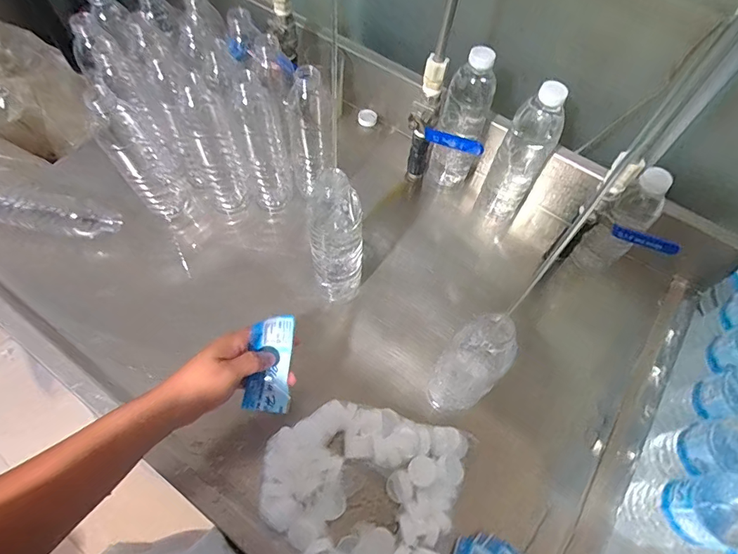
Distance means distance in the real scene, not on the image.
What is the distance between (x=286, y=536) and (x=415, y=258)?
379mm

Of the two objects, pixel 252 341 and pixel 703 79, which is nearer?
pixel 252 341

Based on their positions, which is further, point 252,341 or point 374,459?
point 374,459

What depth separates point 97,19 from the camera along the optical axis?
0.57 metres

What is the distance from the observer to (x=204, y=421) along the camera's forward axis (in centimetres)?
58.9

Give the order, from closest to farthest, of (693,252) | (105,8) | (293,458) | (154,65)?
(293,458)
(154,65)
(105,8)
(693,252)

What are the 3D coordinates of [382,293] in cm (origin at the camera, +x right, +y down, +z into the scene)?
(1.9, 2.3, 61.7)

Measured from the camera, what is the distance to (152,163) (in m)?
0.65

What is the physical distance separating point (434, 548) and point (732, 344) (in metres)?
0.40

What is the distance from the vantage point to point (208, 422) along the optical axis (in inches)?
23.20

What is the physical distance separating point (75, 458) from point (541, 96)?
1.916ft

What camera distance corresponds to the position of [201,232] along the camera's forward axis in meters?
0.66

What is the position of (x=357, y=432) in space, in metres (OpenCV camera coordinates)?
(-0.013, 0.174, 0.498)

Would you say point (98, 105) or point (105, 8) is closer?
point (98, 105)

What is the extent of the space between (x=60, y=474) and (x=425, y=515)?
1.091 ft

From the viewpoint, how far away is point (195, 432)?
0.57m

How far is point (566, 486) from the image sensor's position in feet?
1.63

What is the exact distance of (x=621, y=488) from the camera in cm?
50.1

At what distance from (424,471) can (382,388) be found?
120mm

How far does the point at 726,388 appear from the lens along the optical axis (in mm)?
465

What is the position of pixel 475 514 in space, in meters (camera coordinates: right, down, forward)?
(0.117, 0.261, 0.491)

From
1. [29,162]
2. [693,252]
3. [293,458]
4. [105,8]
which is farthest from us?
[29,162]

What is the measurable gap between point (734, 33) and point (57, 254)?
2.847 feet
